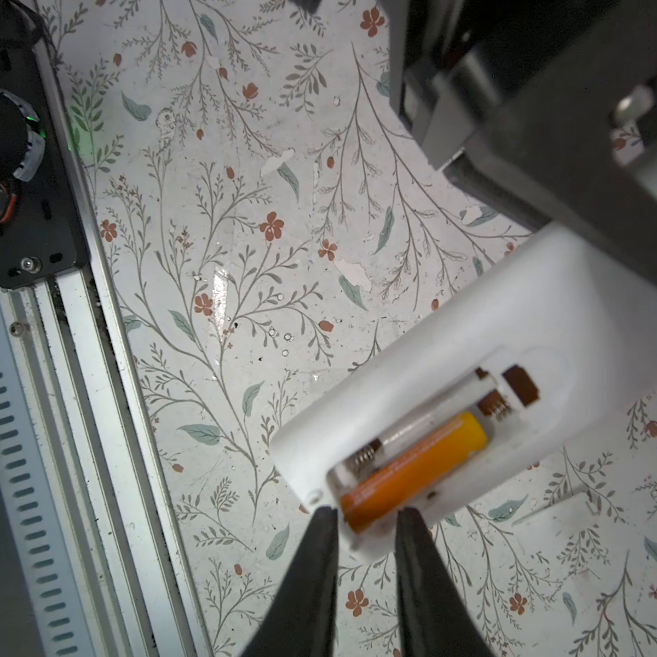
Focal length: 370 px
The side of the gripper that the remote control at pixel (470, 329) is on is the right.
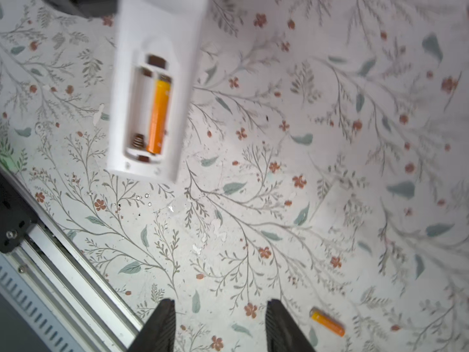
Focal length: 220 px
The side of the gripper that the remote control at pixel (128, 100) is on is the left.
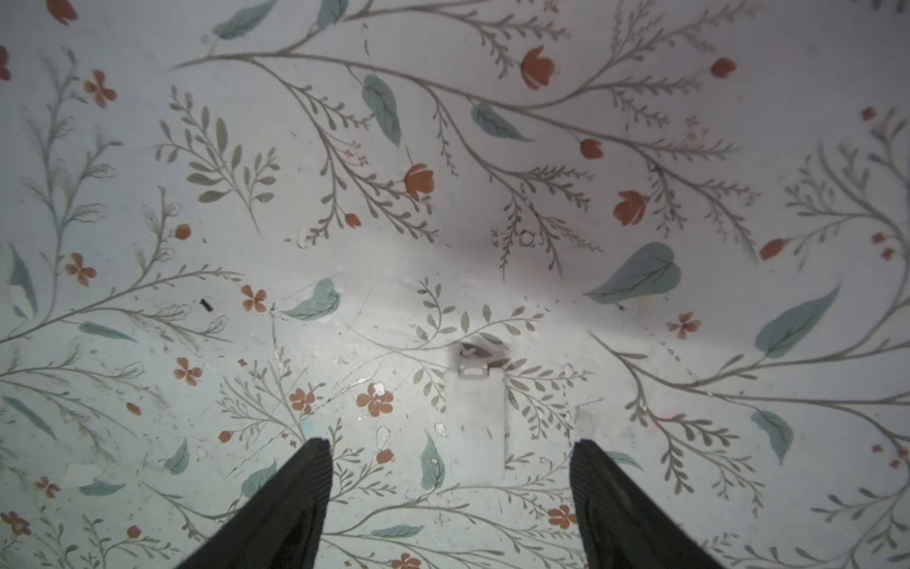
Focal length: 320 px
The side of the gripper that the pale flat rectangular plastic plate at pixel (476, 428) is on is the right.
